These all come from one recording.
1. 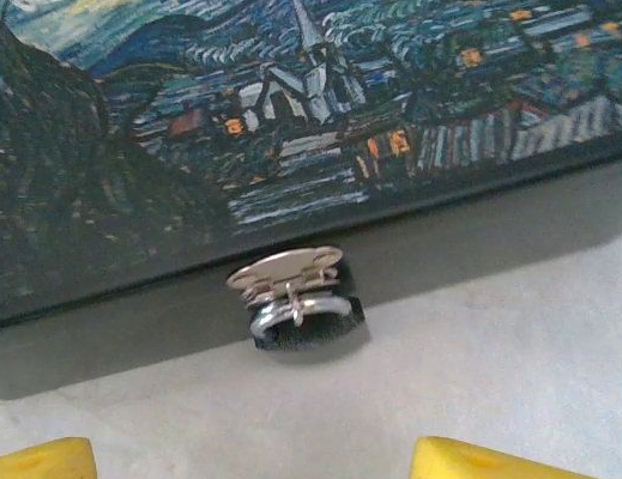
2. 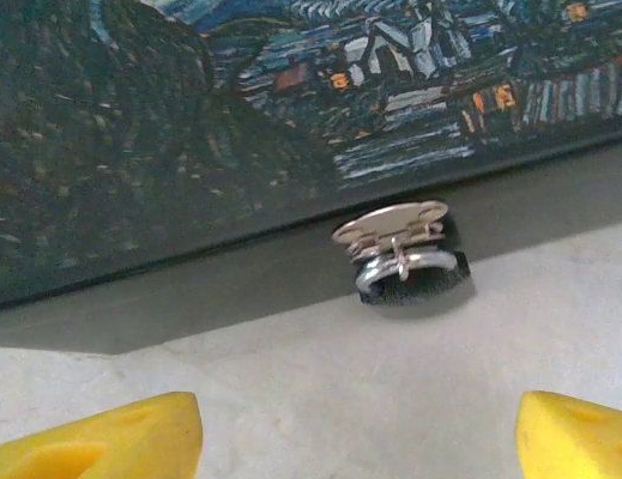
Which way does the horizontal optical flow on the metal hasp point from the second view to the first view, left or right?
Left
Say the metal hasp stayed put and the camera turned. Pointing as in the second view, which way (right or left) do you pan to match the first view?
Right
